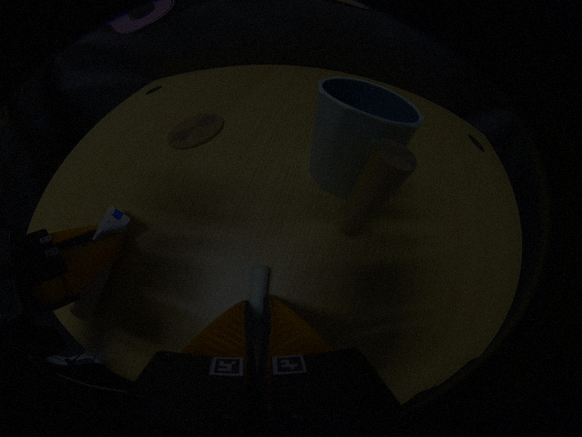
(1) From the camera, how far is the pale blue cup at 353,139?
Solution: 11.2 cm.
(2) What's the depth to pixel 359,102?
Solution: 14.0 cm.
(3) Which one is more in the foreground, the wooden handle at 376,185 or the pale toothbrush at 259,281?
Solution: The wooden handle.
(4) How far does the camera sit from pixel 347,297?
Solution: 14.4 cm.
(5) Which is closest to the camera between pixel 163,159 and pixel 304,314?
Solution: Pixel 304,314.
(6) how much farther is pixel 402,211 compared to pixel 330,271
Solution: 2.5 cm.
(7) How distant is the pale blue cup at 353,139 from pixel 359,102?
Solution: 7.3 cm.
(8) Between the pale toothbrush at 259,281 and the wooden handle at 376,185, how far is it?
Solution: 11.1 cm.
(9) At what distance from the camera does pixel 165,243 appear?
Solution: 15.7 cm.
